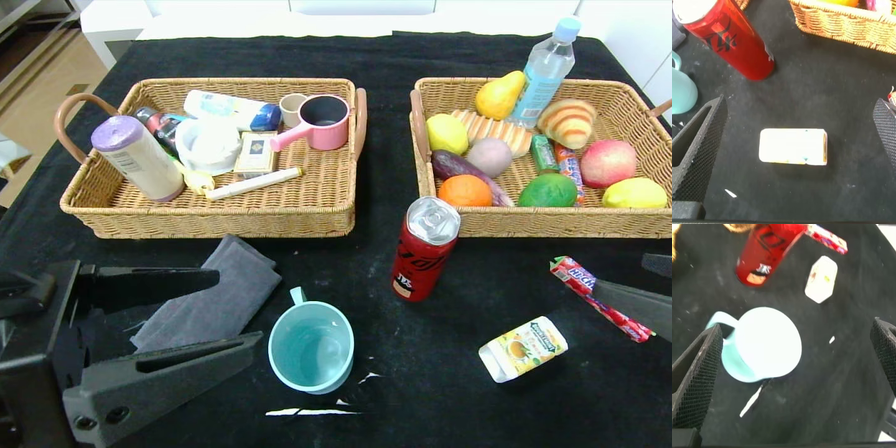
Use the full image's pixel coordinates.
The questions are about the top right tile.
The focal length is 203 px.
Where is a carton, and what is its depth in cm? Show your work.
Pixel: (792, 147)
Edge pixels: (759, 146), (827, 146)
Apparent size = 827 - 759 = 68 px
Real size ~ 8.3 cm
Distance = focal length * real size / apparent size = 203 * 8.3 / 68 = 24.8 cm
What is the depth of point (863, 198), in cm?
23.8
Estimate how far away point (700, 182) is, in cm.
8.7
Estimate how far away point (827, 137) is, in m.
0.267
